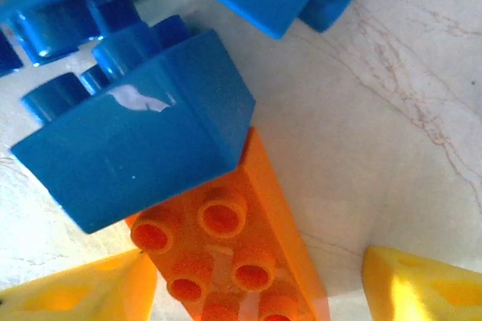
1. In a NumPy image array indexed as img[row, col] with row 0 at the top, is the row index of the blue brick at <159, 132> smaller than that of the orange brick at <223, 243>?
yes
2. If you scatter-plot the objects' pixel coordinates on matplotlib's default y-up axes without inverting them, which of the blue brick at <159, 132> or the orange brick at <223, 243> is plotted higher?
the orange brick
